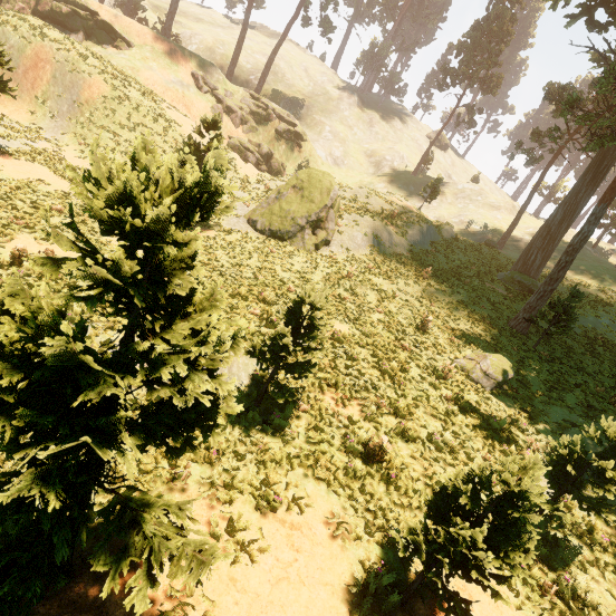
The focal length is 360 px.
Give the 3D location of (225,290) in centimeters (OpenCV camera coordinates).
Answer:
(-321, -68, 1418)

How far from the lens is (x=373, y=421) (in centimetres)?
1014

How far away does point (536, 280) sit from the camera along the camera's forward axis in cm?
2710

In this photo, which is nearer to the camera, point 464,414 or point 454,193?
point 464,414

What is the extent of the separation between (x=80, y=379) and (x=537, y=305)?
2184 centimetres

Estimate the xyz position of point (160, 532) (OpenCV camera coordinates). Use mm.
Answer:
(-1697, 2594, 4139)

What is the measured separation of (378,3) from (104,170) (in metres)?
92.3

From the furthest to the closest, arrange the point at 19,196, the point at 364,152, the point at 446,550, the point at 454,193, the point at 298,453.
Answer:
the point at 364,152
the point at 454,193
the point at 19,196
the point at 298,453
the point at 446,550

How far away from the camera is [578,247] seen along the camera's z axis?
18.2 m

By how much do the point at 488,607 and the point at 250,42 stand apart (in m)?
83.1

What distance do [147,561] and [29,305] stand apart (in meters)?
3.06

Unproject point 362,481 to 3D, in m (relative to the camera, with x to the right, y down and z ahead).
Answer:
(1.29, 4.10, 8.36)

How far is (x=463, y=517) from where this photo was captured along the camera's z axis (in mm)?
5783

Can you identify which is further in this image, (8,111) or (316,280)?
(8,111)

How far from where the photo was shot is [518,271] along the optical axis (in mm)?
26824

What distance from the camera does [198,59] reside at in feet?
135

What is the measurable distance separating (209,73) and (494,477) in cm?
4793

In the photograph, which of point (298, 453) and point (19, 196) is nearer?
point (298, 453)

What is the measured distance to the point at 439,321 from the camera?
1761 cm

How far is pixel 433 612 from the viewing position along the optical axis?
6410 mm

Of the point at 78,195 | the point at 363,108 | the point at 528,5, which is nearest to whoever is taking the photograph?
the point at 78,195

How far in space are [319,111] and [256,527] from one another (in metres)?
64.4

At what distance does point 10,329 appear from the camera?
11.0ft
